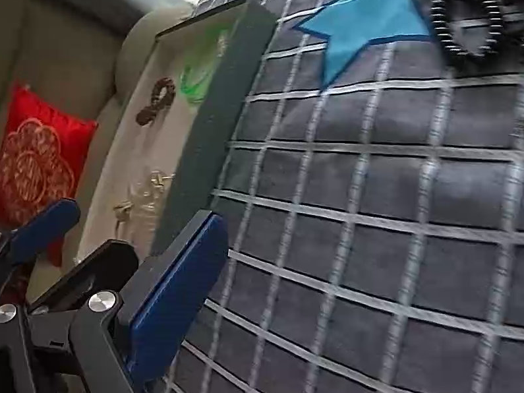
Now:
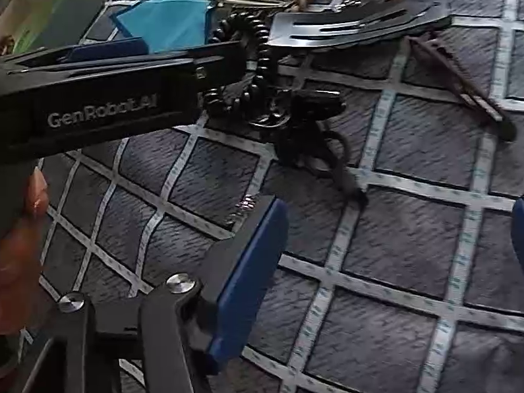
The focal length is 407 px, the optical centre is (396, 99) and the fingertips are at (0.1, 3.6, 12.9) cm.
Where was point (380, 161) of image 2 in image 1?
out of view
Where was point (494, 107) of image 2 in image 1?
out of view
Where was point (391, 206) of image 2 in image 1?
out of view
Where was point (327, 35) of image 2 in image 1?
out of view
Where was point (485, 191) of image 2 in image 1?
out of view
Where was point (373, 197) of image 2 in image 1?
out of view
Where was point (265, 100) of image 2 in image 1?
[512, 39]
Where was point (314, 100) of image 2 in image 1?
out of view
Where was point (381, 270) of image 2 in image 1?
out of view
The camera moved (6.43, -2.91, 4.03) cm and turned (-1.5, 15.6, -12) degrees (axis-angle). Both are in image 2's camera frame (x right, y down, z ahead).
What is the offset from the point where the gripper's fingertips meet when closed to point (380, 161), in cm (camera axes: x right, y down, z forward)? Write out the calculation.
Same point in image 1: out of view, so can't triangulate
Depth ≈ 15.0 cm
Right of the camera = (x - centre x) * depth / focal length = (380 - 396) * 15.0 / 407 = -0.6 cm
Down from the camera = (y - centre y) * depth / focal length = (161 - 99) * 15.0 / 407 = 2.3 cm
From the fingertips = (right, down, depth) - fingertips = (-0.6, 2.3, 15.0) - (0.1, 3.6, 12.9) = (-0.7, -1.3, 2.1) cm
Between the fingers? no
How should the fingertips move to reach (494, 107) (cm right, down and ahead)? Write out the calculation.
Same point in image 1: out of view, so can't triangulate
Depth ≈ 14.1 cm
Right of the camera = (x - centre x) * depth / focal length = (494 - 396) * 14.1 / 407 = 3.4 cm
Down from the camera = (y - centre y) * depth / focal length = (107 - 99) * 14.1 / 407 = 0.3 cm
From the fingertips = (right, down, depth) - fingertips = (3.4, 0.3, 14.1) - (0.1, 3.6, 12.9) = (3.3, -3.3, 1.2) cm
Between the fingers? no
